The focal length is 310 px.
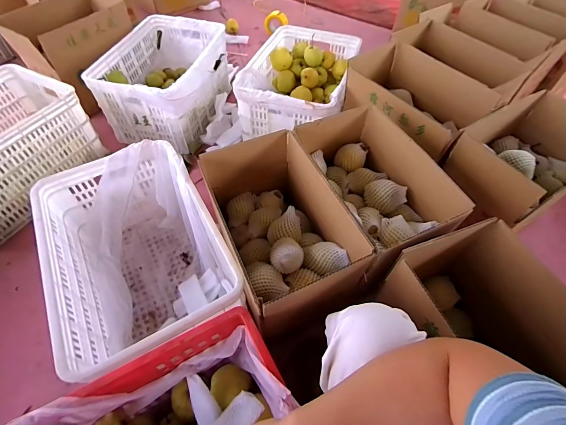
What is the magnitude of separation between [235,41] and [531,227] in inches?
67.18

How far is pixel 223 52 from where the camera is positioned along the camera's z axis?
51.31 inches

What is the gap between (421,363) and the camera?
321mm

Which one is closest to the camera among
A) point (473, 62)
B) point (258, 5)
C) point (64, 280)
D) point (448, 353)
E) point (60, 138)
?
point (448, 353)

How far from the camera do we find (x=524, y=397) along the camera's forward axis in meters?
0.249

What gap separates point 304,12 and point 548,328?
7.138ft

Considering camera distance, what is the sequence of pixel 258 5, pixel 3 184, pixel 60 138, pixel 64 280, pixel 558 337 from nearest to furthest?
1. pixel 558 337
2. pixel 64 280
3. pixel 3 184
4. pixel 60 138
5. pixel 258 5

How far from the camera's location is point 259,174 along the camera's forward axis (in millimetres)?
895

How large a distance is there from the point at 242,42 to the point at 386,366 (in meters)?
1.896

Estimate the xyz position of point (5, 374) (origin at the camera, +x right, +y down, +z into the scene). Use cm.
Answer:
(-71.6, 41.7, 79.5)

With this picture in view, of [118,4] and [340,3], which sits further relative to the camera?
[340,3]

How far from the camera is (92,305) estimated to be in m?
0.779

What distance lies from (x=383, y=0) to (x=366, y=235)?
2.207 meters

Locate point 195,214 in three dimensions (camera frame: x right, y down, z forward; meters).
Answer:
(-0.231, 0.005, 0.815)

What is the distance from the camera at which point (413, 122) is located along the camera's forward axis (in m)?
0.893

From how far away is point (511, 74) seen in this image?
1119 millimetres

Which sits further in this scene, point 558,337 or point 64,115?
point 64,115

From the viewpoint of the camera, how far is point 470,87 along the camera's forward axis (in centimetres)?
97.9

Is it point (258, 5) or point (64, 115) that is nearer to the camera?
point (64, 115)

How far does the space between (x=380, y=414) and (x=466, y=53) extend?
4.397 feet

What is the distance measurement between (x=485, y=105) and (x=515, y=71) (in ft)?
0.982

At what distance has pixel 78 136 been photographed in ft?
3.588

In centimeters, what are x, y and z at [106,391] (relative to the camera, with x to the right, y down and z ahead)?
(-29.3, 29.6, 51.1)
